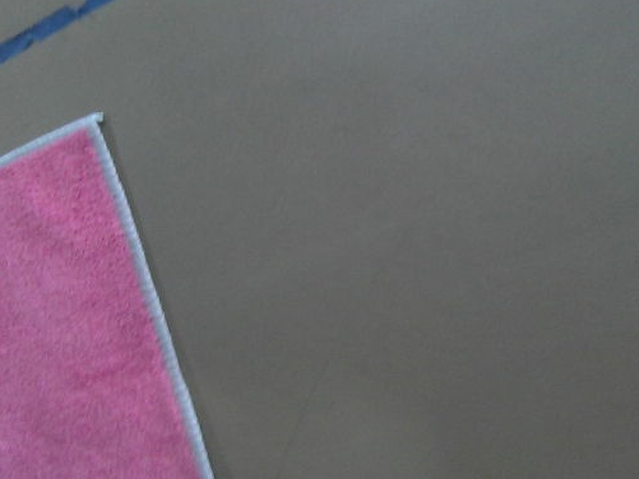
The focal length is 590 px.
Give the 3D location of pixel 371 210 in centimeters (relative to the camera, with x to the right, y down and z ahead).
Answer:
(2.3, -1.2, 25.5)

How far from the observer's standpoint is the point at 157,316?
27.8 centimetres

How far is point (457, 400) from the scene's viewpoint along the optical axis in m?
0.24

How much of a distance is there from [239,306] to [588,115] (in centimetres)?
16.9

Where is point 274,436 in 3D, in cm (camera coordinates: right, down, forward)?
(-2.0, 8.8, 26.4)

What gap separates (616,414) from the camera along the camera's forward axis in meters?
0.23

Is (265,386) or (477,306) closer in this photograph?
(477,306)

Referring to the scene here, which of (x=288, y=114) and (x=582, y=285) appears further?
(x=288, y=114)

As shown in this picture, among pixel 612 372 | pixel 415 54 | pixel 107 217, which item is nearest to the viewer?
pixel 612 372

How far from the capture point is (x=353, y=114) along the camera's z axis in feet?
0.85

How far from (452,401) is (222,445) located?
0.11 meters

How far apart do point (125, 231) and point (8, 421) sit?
4.56 inches

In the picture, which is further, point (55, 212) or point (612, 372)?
point (55, 212)

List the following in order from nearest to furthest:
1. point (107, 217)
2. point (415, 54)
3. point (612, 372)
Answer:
point (612, 372) → point (415, 54) → point (107, 217)

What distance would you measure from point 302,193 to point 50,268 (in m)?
0.14

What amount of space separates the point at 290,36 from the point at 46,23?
13.3 cm

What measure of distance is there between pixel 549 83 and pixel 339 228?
4.11 inches

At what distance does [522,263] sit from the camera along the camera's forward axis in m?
0.24

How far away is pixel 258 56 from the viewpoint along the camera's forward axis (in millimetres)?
271

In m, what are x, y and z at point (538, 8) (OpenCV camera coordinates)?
(0.089, -0.094, 0.238)

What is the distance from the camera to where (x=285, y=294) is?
0.27 metres

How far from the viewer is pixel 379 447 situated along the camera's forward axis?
25.1 centimetres

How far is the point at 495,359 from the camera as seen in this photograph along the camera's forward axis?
239 millimetres
